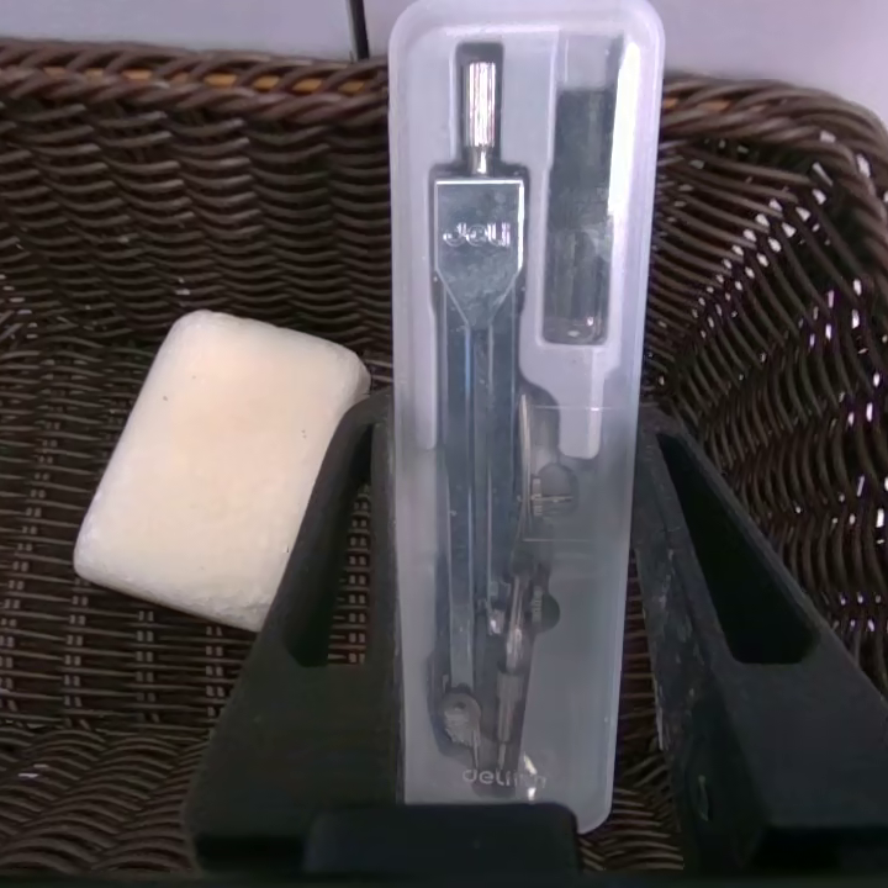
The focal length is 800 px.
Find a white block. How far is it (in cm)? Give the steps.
Position in the image: (252, 390)
Opposite edges: (158, 603), (280, 330)
Apparent span = sqrt((280 - 158)**2 + (603 - 330)**2) = 299 px
Physical span ~ 8.5 cm
Distance = focal length * physical span / apparent span = 800 * 8.5 / 299 = 22.7 cm
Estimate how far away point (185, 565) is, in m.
0.21
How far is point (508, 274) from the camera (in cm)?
13.3
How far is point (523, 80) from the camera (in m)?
0.13
